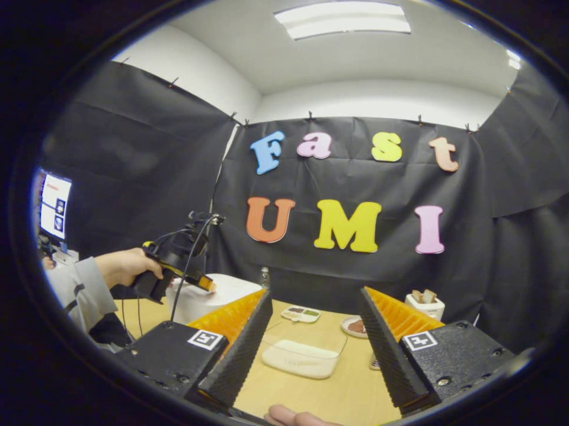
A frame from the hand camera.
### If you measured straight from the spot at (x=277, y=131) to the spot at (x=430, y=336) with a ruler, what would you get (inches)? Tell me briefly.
approx 61.4 in

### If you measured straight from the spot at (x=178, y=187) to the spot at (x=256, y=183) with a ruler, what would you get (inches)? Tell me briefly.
approx 22.5 in

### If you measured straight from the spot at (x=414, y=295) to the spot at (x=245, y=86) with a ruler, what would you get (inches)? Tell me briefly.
approx 114.2 in

